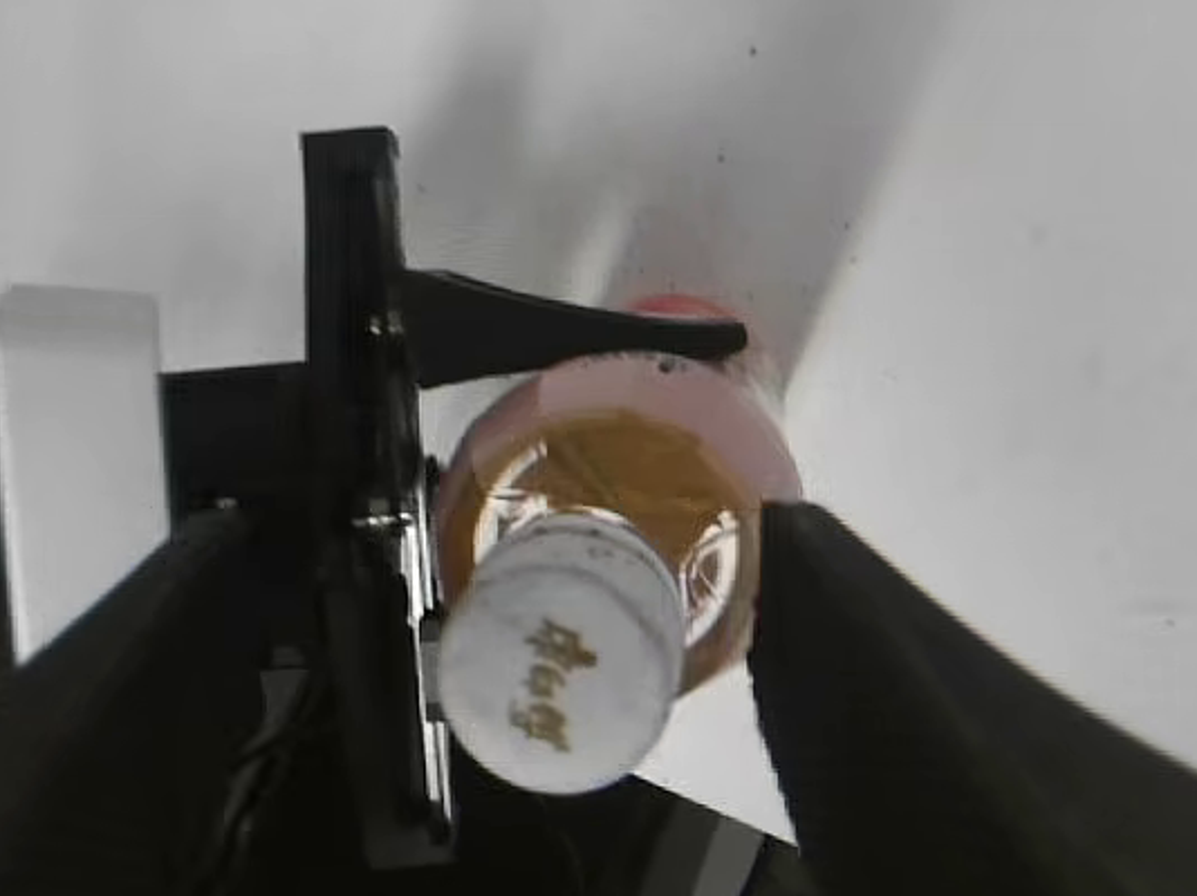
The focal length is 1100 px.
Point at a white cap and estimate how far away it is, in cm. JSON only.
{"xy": [563, 641], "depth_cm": 11.9}
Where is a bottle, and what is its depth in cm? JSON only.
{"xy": [637, 592], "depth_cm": 12.1}
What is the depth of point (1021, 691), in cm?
8.2
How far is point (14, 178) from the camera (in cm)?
38.0
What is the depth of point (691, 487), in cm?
15.6
